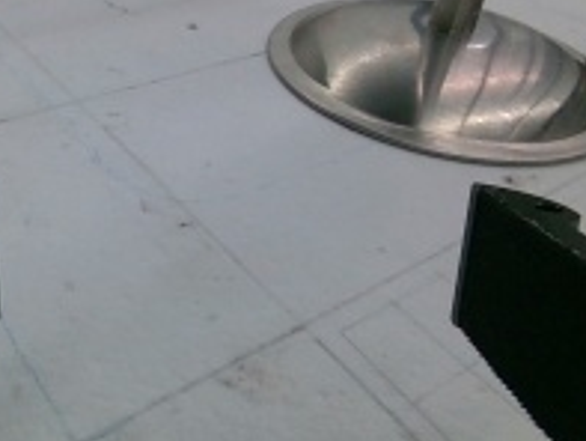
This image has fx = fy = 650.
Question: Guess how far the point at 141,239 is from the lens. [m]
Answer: 0.179 metres

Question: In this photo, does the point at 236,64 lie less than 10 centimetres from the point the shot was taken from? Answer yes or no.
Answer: no

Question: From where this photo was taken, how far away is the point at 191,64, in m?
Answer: 0.266 metres

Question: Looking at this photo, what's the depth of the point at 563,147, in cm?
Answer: 25.3 centimetres

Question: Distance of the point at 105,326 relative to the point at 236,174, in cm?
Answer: 7.6 centimetres

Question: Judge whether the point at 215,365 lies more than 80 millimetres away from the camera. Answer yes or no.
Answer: yes

